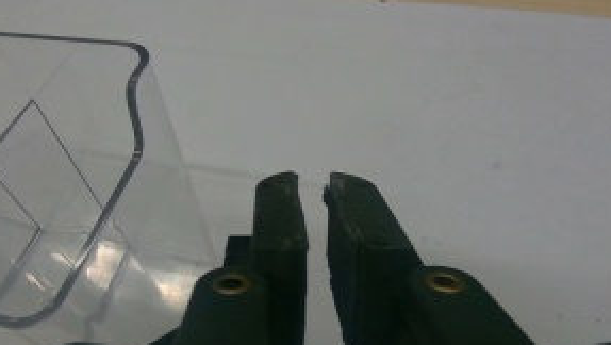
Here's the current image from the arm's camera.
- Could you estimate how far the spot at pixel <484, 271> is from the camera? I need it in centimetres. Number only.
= 17.3
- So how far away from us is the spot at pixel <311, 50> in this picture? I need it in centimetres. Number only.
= 25.9
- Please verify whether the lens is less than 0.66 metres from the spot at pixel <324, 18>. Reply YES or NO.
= YES
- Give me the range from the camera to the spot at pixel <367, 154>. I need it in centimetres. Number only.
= 21.0
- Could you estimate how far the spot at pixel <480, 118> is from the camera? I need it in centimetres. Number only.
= 22.2
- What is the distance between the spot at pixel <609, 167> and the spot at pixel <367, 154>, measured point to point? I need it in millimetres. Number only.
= 100
